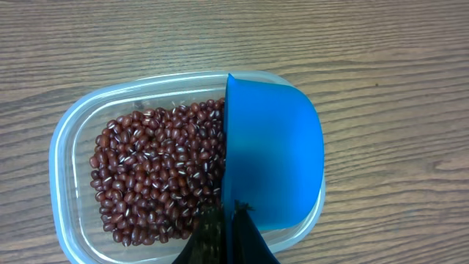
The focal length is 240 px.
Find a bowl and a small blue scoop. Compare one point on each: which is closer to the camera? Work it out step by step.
Bowl: pixel (166, 91), depth ≈ 15.0 cm
Small blue scoop: pixel (272, 178), depth ≈ 12.4 cm
Depths: 12.4 < 15.0
Closer to the camera: small blue scoop
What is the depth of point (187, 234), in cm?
15.8
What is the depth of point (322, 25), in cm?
24.6
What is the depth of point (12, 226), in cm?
18.7
